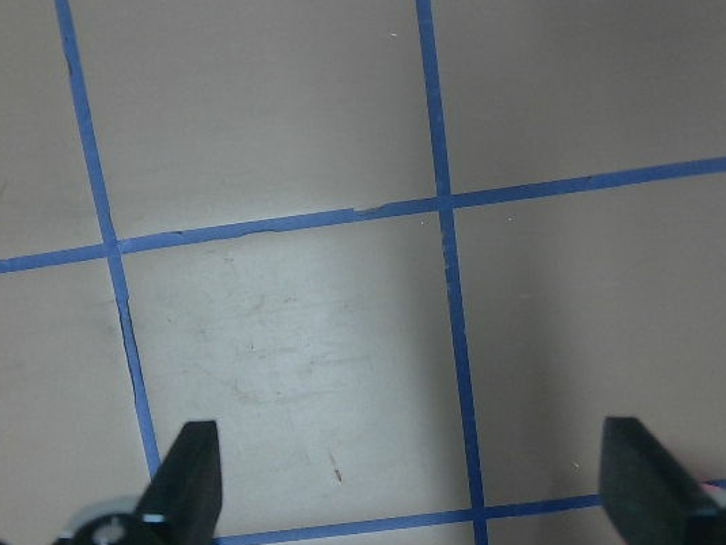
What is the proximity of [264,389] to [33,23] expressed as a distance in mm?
295

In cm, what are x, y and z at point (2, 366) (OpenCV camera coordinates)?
(-26.6, 6.9, 46.8)

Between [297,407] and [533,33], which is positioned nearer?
[533,33]

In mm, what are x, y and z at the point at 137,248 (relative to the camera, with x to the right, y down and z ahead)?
(-159, -17, 450)

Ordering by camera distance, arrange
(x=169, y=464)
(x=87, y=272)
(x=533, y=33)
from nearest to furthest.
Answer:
(x=169, y=464), (x=533, y=33), (x=87, y=272)

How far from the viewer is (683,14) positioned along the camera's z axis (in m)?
0.416

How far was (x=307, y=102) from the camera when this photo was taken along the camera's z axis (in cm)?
43.1

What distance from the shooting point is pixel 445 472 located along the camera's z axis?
1.554 feet

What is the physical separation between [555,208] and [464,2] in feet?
0.493

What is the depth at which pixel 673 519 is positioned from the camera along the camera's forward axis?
0.358 feet

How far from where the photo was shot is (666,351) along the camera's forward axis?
0.454 m

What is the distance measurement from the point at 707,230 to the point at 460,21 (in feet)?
0.729

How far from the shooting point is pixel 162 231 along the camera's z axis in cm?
44.8

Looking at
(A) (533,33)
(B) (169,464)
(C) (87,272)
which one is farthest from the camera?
(C) (87,272)

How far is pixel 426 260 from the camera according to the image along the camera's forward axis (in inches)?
17.61

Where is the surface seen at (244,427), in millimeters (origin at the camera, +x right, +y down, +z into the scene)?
(-88, 115, 472)

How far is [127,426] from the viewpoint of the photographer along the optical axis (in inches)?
18.63

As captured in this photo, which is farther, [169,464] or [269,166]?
[269,166]

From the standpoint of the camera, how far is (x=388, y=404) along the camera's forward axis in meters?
0.466

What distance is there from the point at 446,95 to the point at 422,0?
0.063 meters

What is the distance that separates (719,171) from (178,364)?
1.321 ft

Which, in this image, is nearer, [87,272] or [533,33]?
[533,33]

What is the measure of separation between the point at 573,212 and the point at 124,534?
395 mm
